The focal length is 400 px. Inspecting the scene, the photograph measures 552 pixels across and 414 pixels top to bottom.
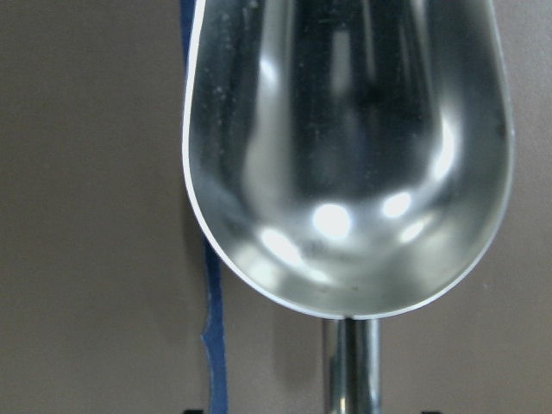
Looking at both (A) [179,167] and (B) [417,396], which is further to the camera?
(B) [417,396]

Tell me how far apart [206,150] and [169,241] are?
0.045 metres

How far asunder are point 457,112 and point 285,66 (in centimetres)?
6.8

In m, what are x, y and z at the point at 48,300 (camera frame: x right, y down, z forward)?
(-0.094, 0.039, 0.165)

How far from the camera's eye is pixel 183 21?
148mm

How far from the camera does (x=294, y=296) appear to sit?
133 mm

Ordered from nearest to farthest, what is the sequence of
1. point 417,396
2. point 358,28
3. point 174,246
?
point 358,28
point 174,246
point 417,396

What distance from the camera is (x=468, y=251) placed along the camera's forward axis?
0.148 metres

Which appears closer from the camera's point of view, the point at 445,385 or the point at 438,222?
the point at 438,222

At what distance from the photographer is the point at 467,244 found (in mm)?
148

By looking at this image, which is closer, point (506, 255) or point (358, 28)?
point (358, 28)

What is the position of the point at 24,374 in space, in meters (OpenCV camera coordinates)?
(-0.108, 0.072, 0.170)

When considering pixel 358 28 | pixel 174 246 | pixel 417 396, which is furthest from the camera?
pixel 417 396

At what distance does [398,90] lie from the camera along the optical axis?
0.495ft

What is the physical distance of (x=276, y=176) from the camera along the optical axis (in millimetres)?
148

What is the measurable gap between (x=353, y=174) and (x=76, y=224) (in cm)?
11.1

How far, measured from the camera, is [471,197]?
0.499 ft

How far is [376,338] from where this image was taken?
179mm

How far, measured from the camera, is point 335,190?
0.494ft

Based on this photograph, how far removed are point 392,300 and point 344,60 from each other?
89mm

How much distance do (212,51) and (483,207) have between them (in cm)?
11.5

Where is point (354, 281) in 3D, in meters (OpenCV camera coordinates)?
(0.027, 0.027, 0.141)

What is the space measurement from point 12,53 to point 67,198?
2.19 inches
